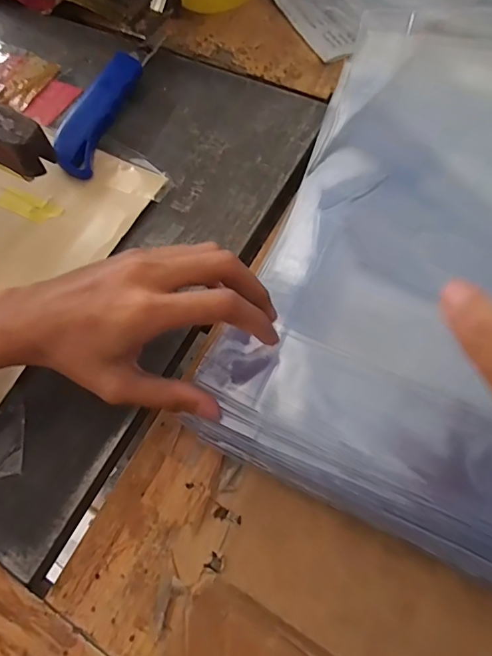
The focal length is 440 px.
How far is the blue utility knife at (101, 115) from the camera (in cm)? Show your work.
Edge pixels: (144, 46), (75, 178)
True size parallel to the image plane ≈ 13.1 cm
Apparent size = √((144 − 75)² + (178 − 46)²) = 149 px
Depth = focal length × true size / apparent size = 440 × 13.1 / 149 = 38.7 cm
